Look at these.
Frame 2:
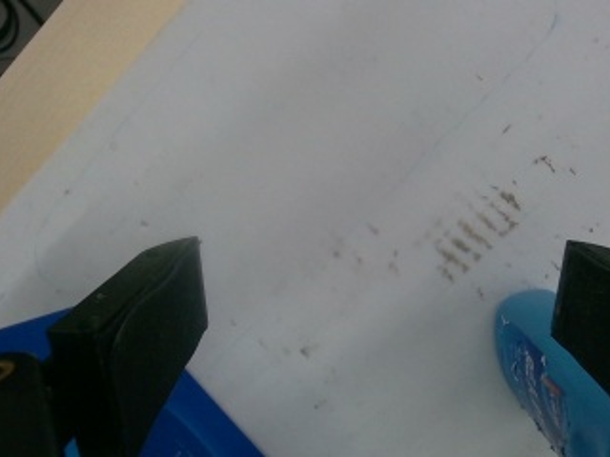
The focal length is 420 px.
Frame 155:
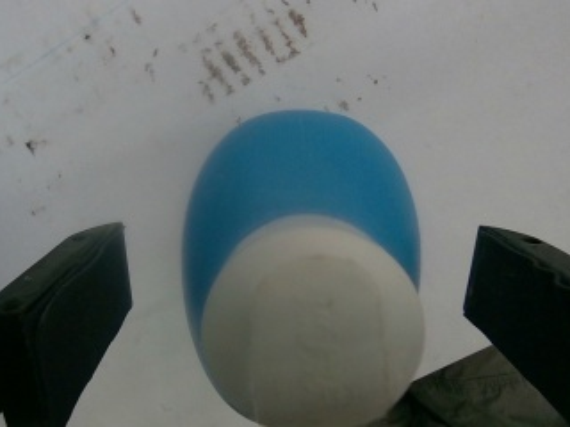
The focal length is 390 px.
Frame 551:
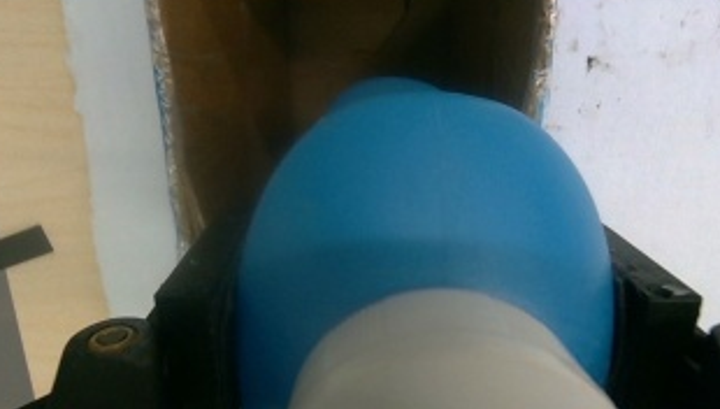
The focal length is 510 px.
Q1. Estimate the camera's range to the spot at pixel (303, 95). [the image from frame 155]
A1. Looks like 9.2 in.

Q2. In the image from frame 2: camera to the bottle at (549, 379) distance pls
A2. It's about 7.1 in away.

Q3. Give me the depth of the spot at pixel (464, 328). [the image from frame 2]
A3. Looks like 11.1 in.

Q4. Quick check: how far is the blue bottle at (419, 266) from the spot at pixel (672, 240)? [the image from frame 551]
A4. 12.0 in

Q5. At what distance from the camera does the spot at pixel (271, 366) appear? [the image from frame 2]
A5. Maybe 12.2 in.

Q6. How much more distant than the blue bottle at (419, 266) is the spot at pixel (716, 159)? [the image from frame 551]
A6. 9.1 in, approximately.

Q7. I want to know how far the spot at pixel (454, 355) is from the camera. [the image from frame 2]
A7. Depth: 11.2 in.

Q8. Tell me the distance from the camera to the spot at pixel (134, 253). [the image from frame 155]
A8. Estimated at 9.7 in.

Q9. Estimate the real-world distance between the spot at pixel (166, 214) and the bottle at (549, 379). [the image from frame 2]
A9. 10.6 in or so.

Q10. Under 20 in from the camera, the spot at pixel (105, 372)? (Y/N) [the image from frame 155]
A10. Y

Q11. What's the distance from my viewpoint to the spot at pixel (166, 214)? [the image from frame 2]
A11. Around 12.6 in.

